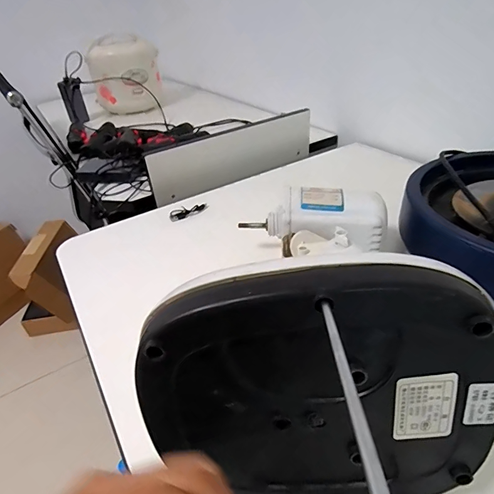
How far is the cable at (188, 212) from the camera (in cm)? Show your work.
Edges: (169, 218), (206, 204)
Physical size ≈ 7.1 cm
Size in the image = √((206 - 169)² + (218 - 204)²) = 40 px
Focal length ≈ 370 px
Depth = focal length · physical size / size in the image = 370 · 7.1 / 40 = 65.7 cm
